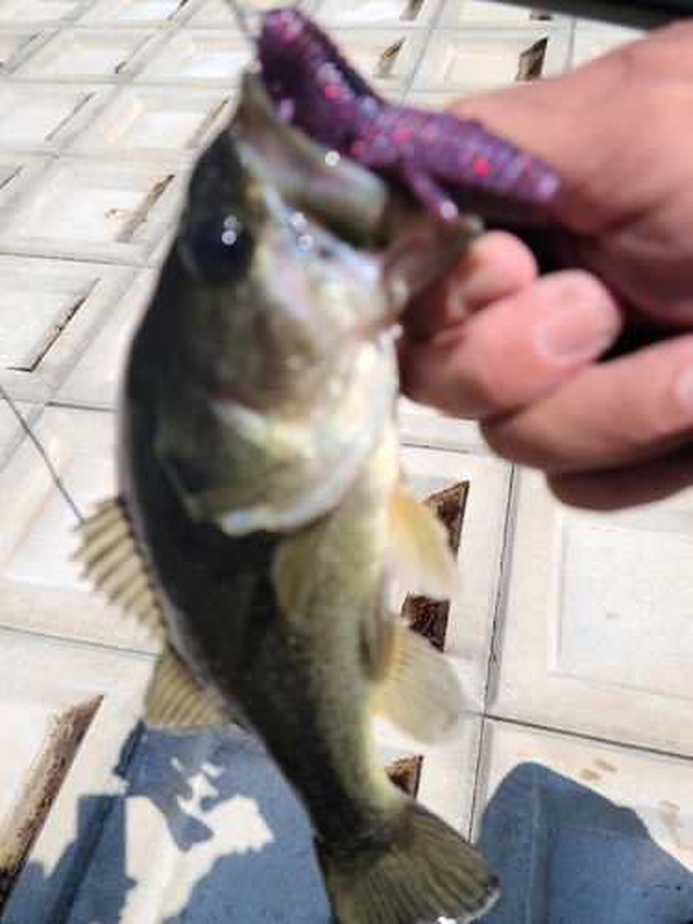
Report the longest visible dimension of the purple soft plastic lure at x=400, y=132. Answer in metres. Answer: 0.068 m end to end.
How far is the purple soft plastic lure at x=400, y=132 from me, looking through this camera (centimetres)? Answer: I'd say 23.2 cm.
